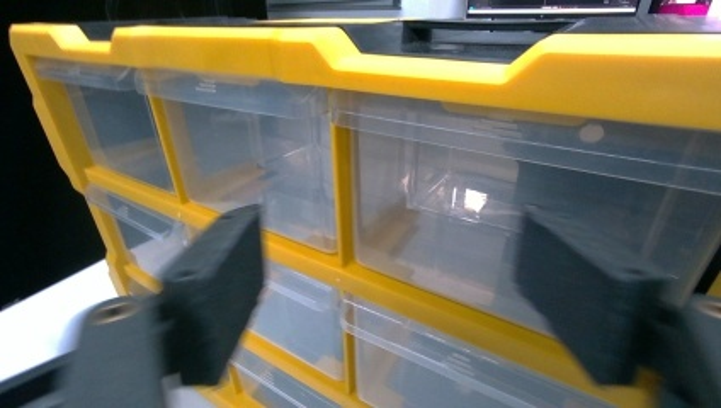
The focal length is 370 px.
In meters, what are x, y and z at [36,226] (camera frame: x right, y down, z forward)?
(-1.032, 0.074, 1.172)

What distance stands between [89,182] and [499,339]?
31.2 centimetres

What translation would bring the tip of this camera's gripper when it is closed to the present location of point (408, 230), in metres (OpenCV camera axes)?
(0.011, 0.004, 0.035)

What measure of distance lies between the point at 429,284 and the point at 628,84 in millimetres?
99

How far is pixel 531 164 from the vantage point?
3.50 inches

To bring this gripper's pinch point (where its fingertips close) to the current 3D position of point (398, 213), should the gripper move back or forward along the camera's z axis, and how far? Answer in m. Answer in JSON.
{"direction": "forward", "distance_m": 0.034}

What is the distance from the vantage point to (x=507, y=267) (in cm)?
12.8

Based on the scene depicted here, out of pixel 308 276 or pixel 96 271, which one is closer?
pixel 308 276

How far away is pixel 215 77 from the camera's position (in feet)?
0.510

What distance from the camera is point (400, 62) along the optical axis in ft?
0.369

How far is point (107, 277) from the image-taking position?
0.498 metres

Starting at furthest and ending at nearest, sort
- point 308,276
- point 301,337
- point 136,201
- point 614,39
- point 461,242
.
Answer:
point 136,201 > point 301,337 > point 308,276 > point 461,242 > point 614,39

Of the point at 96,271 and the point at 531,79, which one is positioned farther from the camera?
the point at 96,271

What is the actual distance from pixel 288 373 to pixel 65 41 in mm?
239

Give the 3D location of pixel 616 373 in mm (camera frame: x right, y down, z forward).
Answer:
(48, 32, 69)

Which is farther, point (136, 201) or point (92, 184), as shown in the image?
point (92, 184)

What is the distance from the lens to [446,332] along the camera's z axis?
14.9cm

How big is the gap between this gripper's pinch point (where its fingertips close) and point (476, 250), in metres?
0.041

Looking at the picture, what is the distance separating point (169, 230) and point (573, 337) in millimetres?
231

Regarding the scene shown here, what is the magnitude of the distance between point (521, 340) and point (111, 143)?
0.279 meters

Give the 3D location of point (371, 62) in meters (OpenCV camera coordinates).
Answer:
(0.004, -0.044, 0.115)

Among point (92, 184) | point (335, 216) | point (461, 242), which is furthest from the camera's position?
point (92, 184)

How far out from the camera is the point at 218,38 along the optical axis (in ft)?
0.478

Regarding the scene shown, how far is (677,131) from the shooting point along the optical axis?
0.266ft

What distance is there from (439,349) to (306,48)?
0.126 m

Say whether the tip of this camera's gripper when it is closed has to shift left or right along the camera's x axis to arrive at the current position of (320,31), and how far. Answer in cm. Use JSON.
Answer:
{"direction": "left", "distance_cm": 2.2}

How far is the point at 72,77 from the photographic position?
0.219 m
